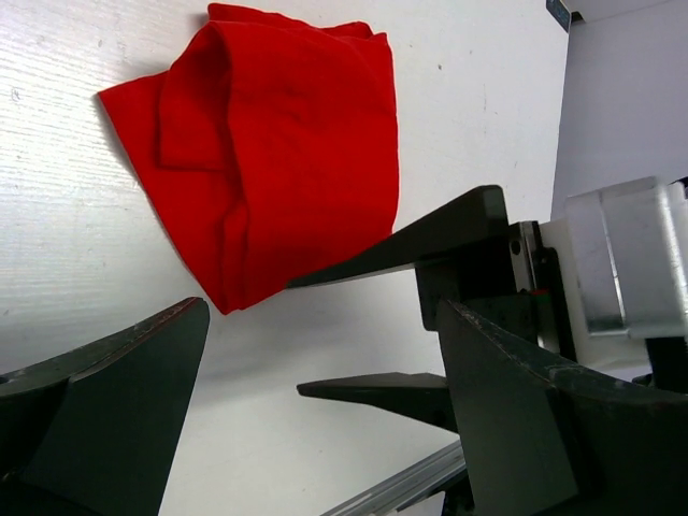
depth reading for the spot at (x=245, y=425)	13.6 inches.
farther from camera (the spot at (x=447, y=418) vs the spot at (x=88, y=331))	The spot at (x=88, y=331).
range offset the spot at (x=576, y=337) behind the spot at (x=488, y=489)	2.0 inches.
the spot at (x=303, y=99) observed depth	11.5 inches.
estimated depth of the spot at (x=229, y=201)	11.1 inches.
